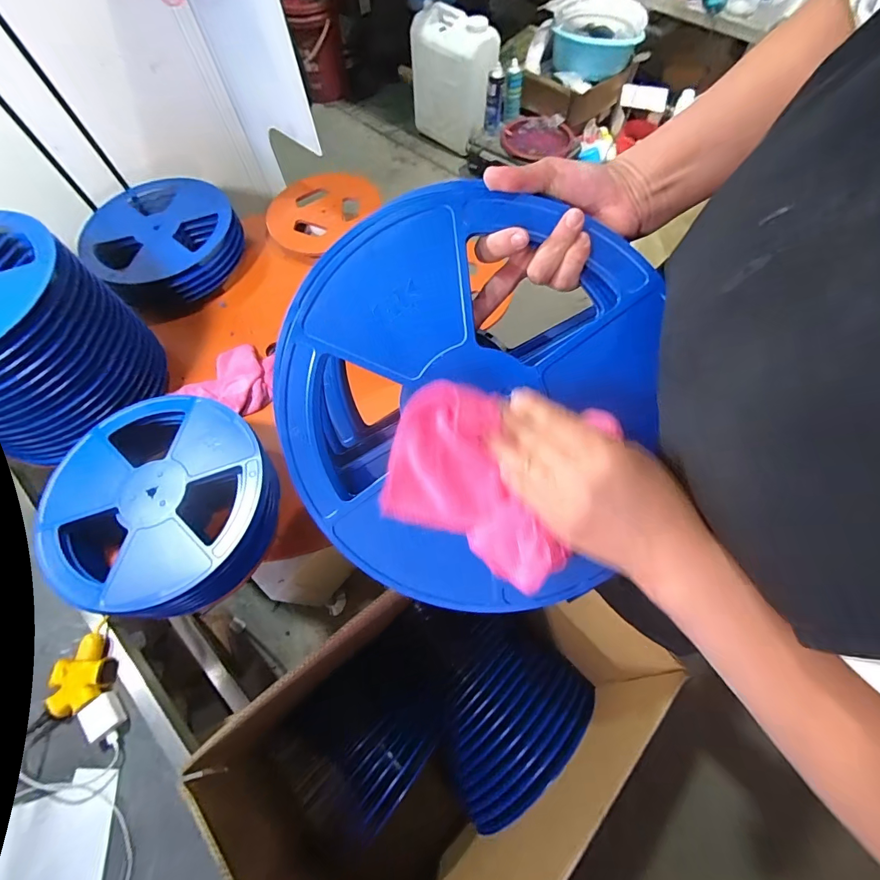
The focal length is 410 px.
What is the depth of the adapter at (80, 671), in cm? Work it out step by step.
Edge pixels: (44, 708), (109, 648)
Physical size ≈ 14.2 cm
Size in the image = √((109 - 44)² + (708 - 648)²) = 88 px
Depth = focal length × physical size / size in the image = 410 × 14.2 / 88 = 66.2 cm
